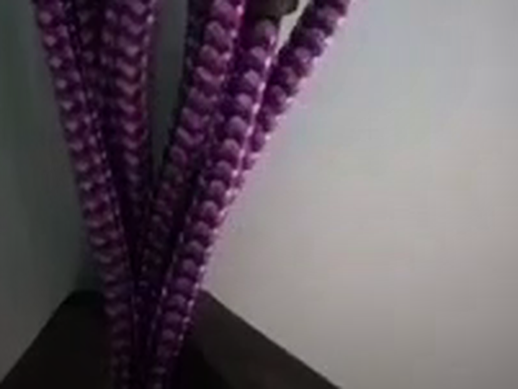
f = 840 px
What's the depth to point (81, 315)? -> 9.4 cm.
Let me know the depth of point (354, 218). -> 10.4 cm.
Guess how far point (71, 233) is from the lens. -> 9.8 cm.
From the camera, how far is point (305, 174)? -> 10.0 cm.
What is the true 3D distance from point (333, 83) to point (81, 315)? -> 3.8 cm.
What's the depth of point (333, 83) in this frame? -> 9.5 cm.
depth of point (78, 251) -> 9.9 cm.
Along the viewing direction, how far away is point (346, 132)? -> 9.8 cm.
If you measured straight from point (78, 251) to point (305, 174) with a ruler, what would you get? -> 2.8 cm.
